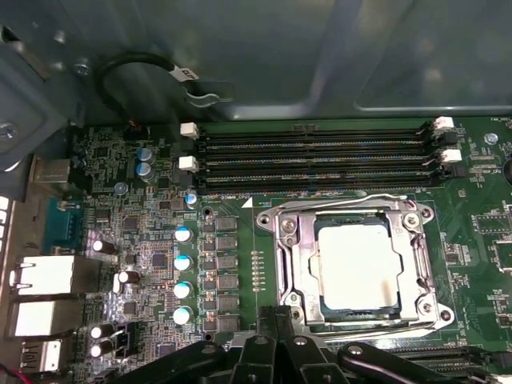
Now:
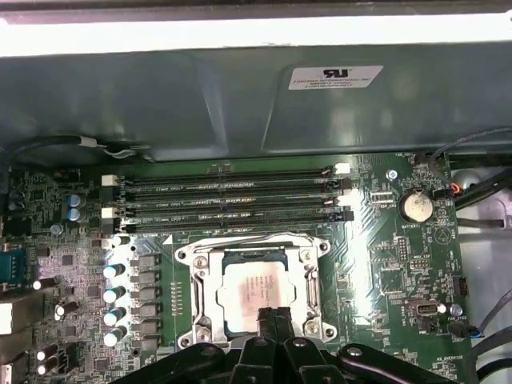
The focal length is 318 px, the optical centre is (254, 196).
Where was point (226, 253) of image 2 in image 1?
[317, 216]
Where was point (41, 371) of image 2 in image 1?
[95, 352]
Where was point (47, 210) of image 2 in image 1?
[111, 168]
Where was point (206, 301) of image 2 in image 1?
[297, 272]
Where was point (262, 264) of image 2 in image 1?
[361, 228]
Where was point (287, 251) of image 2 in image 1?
[388, 215]
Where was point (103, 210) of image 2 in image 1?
[181, 160]
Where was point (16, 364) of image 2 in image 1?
[66, 341]
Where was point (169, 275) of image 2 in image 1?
[248, 243]
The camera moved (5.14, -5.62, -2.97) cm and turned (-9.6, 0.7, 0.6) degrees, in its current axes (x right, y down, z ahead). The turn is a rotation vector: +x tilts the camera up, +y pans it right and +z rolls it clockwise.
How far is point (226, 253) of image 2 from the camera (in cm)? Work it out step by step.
In image 1: (317, 216)
Lens distortion: small
Corrected for the turn = (317, 216) rotated by (9.6, -0.7, -0.6) degrees = (313, 162)
Shift in y = 162 - 253 = -91 px
Pixels from centre = 162 - 196 = -34 px
Depth = (focal length * move down - pixels from centre * move ahead) / shift = (318 * (-5.62) - (-34) * (-2.97)) / (-91) = (-1787.16 - 100.98) / (-91) = -1888.14 / (-91) = 20.7 cm
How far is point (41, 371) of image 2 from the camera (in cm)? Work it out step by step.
In image 1: (95, 352)
Lens distortion: small
Corrected for the turn = (95, 352) rotated by (9.6, -0.7, -0.6) degrees = (102, 293)
Shift in y = 293 - 371 = -78 px
Pixels from centre = 293 - 196 = 97 px
Depth = (focal length * move down - pixels from centre * move ahead) / shift = (318 * (-5.62) - 97 * (-2.97)) / (-78) = (-1787.16 - (-288.09)) / (-78) = -1499.07 / (-78) = 19.2 cm
